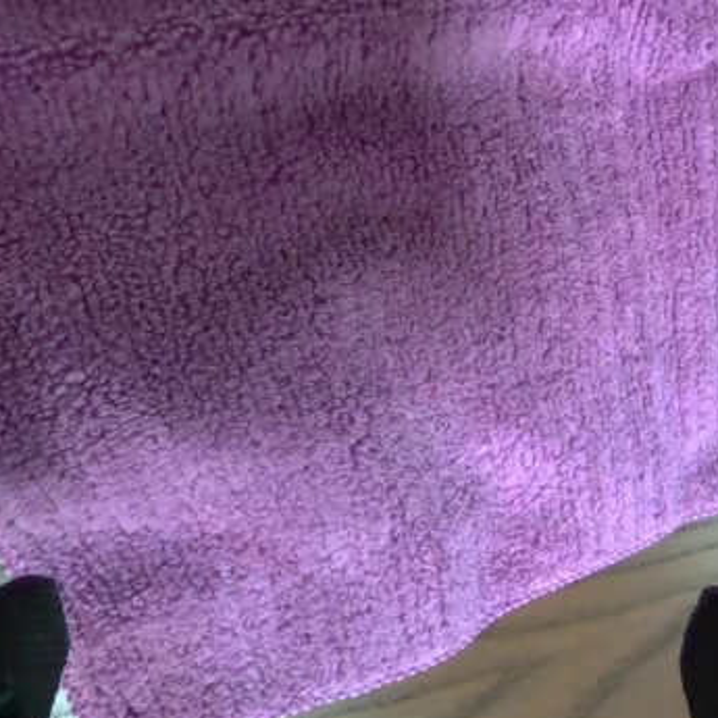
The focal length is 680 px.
how far the purple cloth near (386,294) from gripper fingers
In centimetres, please. Answer in JSON.
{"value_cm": 7.3}
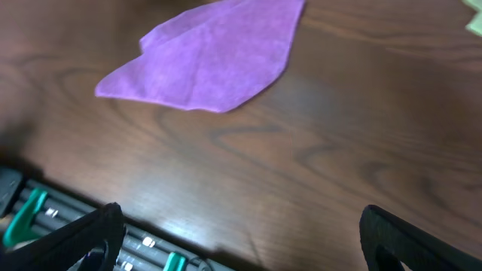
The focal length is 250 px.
how far the purple cloth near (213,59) from gripper fingers
In centimetres, please. Answer in JSON.
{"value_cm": 35.2}
